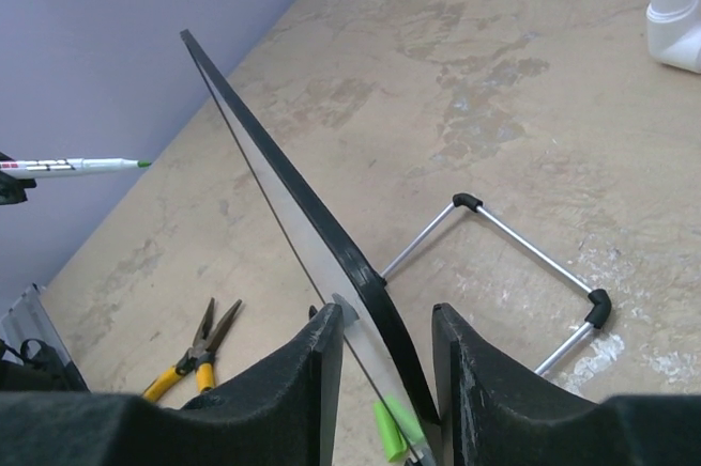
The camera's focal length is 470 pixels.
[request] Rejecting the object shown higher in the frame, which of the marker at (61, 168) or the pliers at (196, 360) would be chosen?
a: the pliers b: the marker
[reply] a
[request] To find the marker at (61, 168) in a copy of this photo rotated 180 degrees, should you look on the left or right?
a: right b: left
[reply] a
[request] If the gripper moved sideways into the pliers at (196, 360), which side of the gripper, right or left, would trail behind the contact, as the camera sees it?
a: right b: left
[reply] a
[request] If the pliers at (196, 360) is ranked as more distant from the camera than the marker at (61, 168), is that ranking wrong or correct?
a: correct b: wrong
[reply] a
